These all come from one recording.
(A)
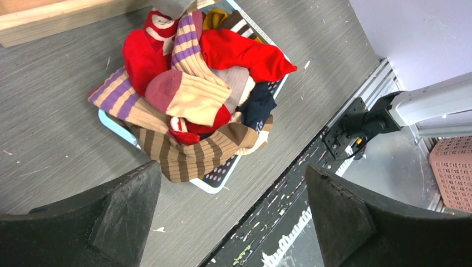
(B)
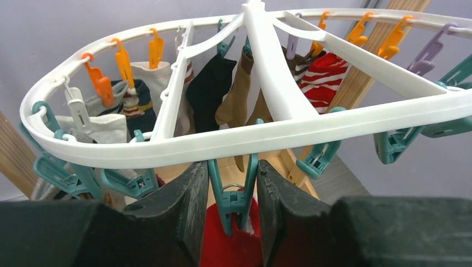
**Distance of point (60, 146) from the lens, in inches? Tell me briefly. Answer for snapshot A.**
The distance from the camera to point (60, 146) is 13.9 in.

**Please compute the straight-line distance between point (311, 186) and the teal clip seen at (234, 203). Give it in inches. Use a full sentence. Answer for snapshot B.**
The segment joining point (311, 186) and the teal clip seen at (234, 203) has a length of 21.3 in.

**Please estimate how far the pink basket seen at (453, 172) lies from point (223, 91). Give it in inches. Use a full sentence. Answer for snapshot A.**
From the pink basket seen at (453, 172) to point (223, 91) it is 33.9 in.

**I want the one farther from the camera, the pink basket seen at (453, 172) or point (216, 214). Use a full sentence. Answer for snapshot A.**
Looking at the pink basket seen at (453, 172) and point (216, 214), the one further back is the pink basket seen at (453, 172).

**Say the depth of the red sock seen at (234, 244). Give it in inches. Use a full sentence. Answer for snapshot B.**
The distance from the camera to the red sock seen at (234, 244) is 6.1 in.

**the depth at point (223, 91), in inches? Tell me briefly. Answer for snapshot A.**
The scene depth at point (223, 91) is 14.5 in.

